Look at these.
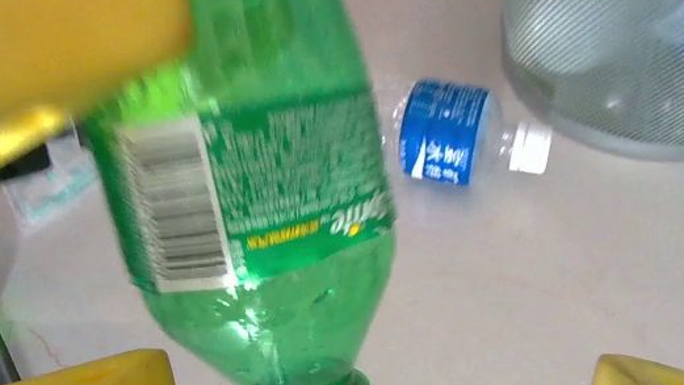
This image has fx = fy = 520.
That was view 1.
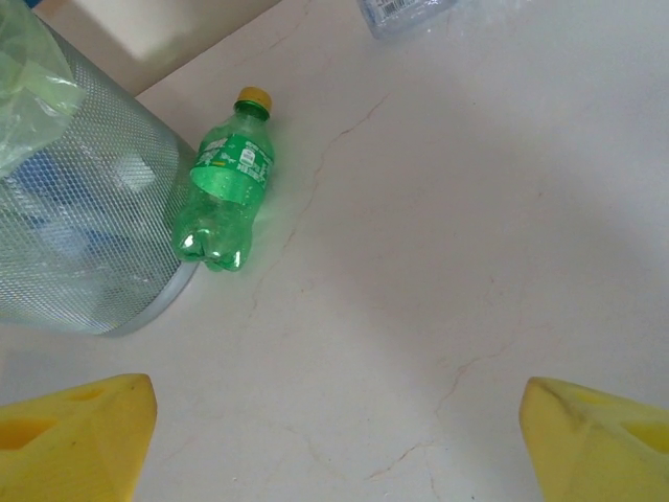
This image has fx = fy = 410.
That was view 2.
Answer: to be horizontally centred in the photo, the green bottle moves right.
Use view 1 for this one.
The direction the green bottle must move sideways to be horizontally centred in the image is right.
